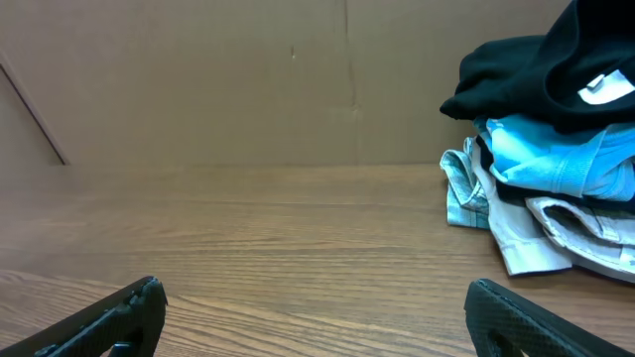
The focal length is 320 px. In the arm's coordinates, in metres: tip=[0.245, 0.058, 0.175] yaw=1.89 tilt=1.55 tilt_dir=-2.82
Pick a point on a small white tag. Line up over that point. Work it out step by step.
Small white tag: at (607, 88)
Where the gripper would land: below the picture
Error right in the picture ≈ 0.250 m
Error up in the picture ≈ 0.208 m
Picture right, in the arm's axes = (cos(yaw), sin(yaw)) = (cos(1.89), sin(1.89)) = (-0.314, 0.949)
Picture up, in the arm's axes = (-sin(yaw), cos(yaw)) = (-0.949, -0.314)
Move = error right × picture right + error up × picture up = 0.250 × (-0.314, 0.949) + 0.208 × (-0.949, -0.314) = (-0.276, 0.172) m
Goal = tip + move = (0.245, 0.058) + (-0.276, 0.172) = (-0.031, 0.230) m
Length of the move = √((-0.276)² + 0.172²) = 0.325 m
Lined up before the move (within 0.02 m)? 0.325 ≥ 0.02, so no
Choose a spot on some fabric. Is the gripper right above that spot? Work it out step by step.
Fabric: at (468, 209)
Where the gripper would land: below the picture
Error right in the picture ≈ 0.172 m
Error up in the picture ≈ 0.273 m
Picture right, in the arm's axes = (cos(yaw), sin(yaw)) = (cos(1.89), sin(1.89)) = (-0.314, 0.949)
Picture up, in the arm's axes = (-sin(yaw), cos(yaw)) = (-0.949, -0.314)
Move = error right × picture right + error up × picture up = 0.172 × (-0.314, 0.949) + 0.273 × (-0.949, -0.314) = (-0.313, 0.078) m
Goal = tip + move = (0.245, 0.058) + (-0.313, 0.078) = (-0.068, 0.136) m
Length of the move = √((-0.313)² + 0.078²) = 0.323 m
Lined up (within 0.02 m)? 0.323 ≥ 0.02, so no
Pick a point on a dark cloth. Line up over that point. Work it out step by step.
Dark cloth: at (526, 73)
Where the gripper would land: below the picture
Error right in the picture ≈ 0.199 m
Error up in the picture ≈ 0.240 m
Picture right, in the arm's axes = (cos(yaw), sin(yaw)) = (cos(1.89), sin(1.89)) = (-0.314, 0.949)
Picture up, in the arm's axes = (-sin(yaw), cos(yaw)) = (-0.949, -0.314)
Move = error right × picture right + error up × picture up = 0.199 × (-0.314, 0.949) + 0.240 × (-0.949, -0.314) = (-0.290, 0.113) m
Goal = tip + move = (0.245, 0.058) + (-0.290, 0.113) = (-0.045, 0.171) m
Length of the move = √((-0.290)² + 0.113²) = 0.311 m
Lined up before the move (within 0.02 m)? 0.311 ≥ 0.02, so no
